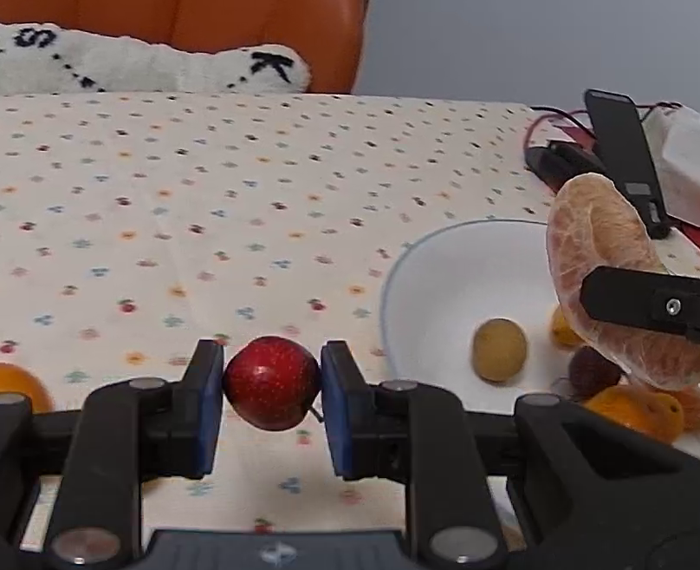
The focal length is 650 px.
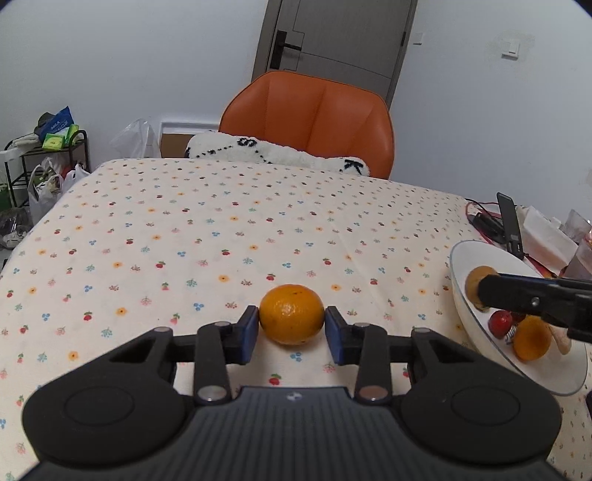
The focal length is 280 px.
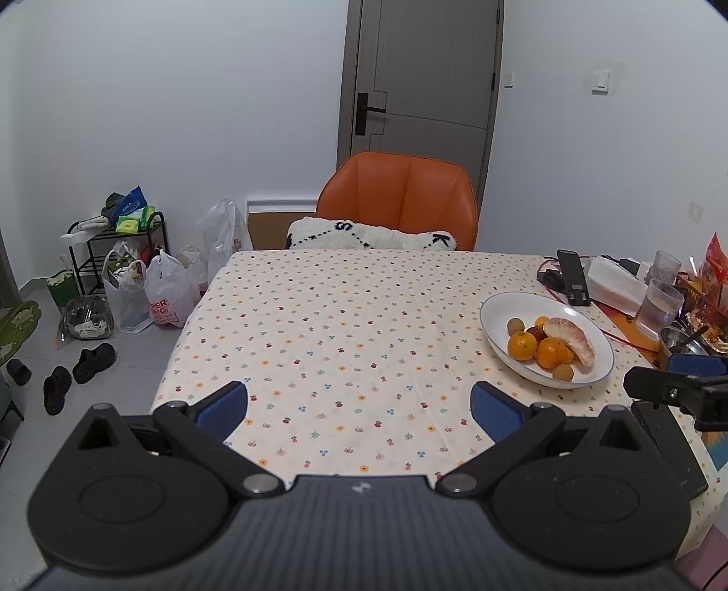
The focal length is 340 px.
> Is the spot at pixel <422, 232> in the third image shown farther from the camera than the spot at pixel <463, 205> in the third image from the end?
Yep.
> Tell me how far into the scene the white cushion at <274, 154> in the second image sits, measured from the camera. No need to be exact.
657 mm.
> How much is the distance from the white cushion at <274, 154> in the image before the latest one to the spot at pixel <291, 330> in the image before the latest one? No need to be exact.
585 mm.
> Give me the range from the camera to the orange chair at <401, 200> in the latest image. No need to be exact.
998 mm.
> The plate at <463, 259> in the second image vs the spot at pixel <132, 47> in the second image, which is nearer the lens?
The plate at <463, 259> in the second image.
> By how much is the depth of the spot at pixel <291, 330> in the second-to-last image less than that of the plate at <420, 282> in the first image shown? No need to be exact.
136 mm.
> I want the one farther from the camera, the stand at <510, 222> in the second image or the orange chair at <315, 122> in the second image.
The orange chair.
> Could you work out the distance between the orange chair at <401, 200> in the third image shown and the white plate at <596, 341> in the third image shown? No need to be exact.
735 mm.
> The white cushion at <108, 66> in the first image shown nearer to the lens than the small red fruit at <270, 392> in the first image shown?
Nope.
